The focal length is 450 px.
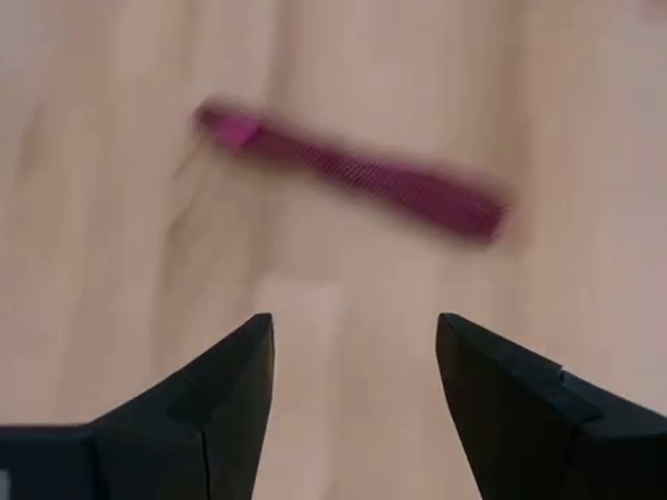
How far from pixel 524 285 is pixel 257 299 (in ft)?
0.435

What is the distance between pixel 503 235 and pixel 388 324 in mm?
73

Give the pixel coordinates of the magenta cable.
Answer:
(350, 175)

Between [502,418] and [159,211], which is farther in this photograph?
[159,211]

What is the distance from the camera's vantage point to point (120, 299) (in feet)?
0.751

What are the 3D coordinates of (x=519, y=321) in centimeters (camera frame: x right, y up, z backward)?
(9.0, -3.5, -21.9)

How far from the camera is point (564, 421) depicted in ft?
0.202

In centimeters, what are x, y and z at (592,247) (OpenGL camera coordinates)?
(12.9, 0.1, -22.5)

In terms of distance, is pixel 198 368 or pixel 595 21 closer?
pixel 198 368

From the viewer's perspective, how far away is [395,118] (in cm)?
24.4

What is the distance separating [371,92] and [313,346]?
5.53 inches

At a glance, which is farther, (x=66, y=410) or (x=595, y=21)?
(x=595, y=21)

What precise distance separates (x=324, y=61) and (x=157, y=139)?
0.103 meters

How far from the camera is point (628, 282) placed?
221mm

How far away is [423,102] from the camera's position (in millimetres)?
246

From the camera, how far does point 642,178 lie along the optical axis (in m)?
0.232

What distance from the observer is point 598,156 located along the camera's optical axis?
0.235 meters

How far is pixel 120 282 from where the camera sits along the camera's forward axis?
23.1 cm
